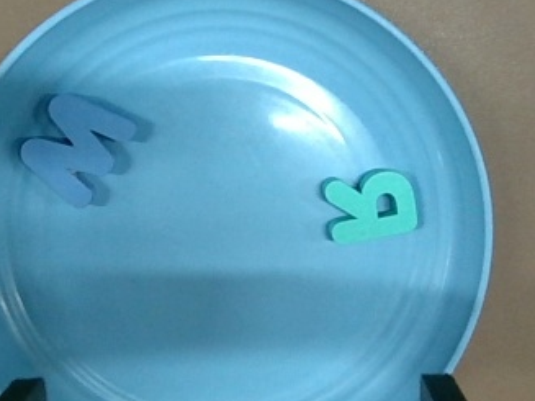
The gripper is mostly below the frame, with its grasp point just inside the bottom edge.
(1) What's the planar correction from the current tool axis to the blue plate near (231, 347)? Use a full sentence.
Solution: In the gripper's own frame, pointing the fingers straight at the blue plate near (231, 347) calls for a shift of 0.2 inches to the left and 1.1 inches down.
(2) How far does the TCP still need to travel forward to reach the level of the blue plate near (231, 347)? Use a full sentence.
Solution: Projected onto the approach axis, the distance from the fingertips to the blue plate near (231, 347) comes to 3.3 inches.
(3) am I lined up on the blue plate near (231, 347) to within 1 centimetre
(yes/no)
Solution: No
